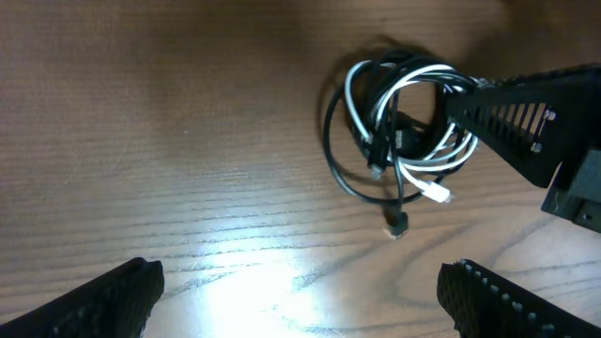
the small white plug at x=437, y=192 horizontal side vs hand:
Right.
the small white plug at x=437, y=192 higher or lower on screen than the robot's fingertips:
Higher.
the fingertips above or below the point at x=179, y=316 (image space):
Above.
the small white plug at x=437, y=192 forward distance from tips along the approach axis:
133 millimetres.
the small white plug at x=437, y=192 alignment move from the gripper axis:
Right by 104 millimetres, then down by 47 millimetres.
